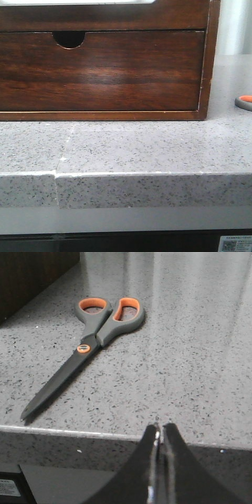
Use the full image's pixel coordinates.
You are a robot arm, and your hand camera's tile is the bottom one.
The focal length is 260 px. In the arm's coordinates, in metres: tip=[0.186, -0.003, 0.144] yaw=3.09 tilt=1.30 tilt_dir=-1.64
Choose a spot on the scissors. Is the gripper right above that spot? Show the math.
Scissors: pixel (94, 336)
Where the gripper would land: (159, 488)
Offset right in the image ≈ -0.059 m
Offset up in the image ≈ 0.142 m
Image right, in the arm's axes = (cos(yaw), sin(yaw)) = (cos(3.09), sin(3.09)) = (-0.999, 0.052)
Image up, in the arm's axes = (-sin(yaw), cos(yaw)) = (-0.052, -0.999)
Move = offset right · image right + offset up · image up = -0.059 · (-0.999, 0.052) + 0.142 · (-0.052, -0.999) = (0.052, -0.145) m
Target = tip + move = (0.186, -0.003) + (0.052, -0.145) = (0.238, -0.148) m
Length of the move = √(0.052² + (-0.145)²) = 0.154 m
Lined up (within 0.02 m)? 0.154 ≥ 0.02, so no
